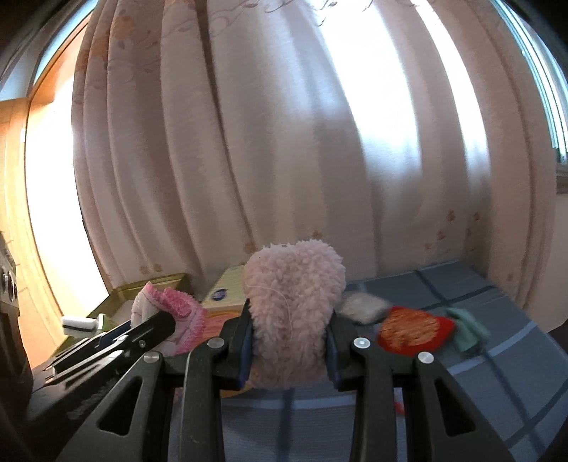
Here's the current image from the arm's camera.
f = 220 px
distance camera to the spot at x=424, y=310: 23.2 centimetres
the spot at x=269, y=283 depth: 9.9 centimetres
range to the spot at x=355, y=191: 28.7 centimetres
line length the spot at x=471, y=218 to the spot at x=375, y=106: 25.6 centimetres
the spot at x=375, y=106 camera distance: 24.9 centimetres
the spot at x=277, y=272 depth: 10.3 centimetres
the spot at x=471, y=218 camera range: 28.4 centimetres
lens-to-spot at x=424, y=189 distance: 28.2 centimetres
